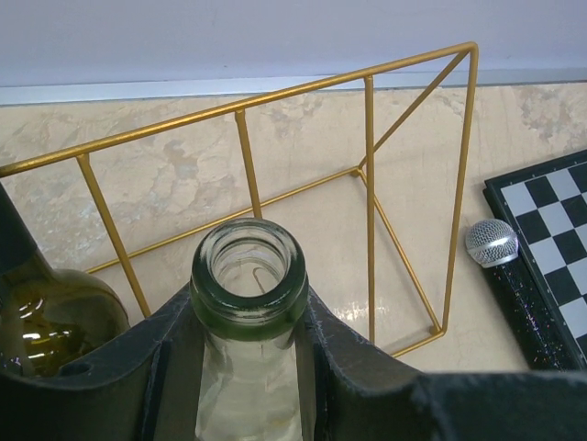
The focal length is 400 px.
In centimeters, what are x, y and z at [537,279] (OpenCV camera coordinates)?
(26.9, 6.6, 44.9)

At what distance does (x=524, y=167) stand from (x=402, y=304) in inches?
9.24

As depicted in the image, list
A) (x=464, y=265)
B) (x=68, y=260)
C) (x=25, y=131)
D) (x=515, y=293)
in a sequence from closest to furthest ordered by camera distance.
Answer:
(x=68, y=260) < (x=25, y=131) < (x=515, y=293) < (x=464, y=265)

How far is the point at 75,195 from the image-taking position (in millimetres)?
380

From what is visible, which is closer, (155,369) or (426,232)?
(155,369)

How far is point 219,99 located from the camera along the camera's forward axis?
1.482ft

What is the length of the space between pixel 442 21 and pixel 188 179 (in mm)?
344

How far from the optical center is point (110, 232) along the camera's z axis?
21.2 centimetres

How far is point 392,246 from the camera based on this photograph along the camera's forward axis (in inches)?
17.45

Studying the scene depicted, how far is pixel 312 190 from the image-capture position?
1.449 feet

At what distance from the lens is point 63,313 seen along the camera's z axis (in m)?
0.187

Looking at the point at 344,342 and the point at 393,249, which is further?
the point at 393,249

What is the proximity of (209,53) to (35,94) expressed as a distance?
19.4cm

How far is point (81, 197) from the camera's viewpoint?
0.380 m

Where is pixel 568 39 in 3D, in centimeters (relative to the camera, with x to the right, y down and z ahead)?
(36.8, -24.3, 54.8)

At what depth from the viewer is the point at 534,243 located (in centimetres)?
46.3

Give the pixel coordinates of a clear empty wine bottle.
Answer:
[249, 276]

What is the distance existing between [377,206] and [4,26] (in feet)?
1.339
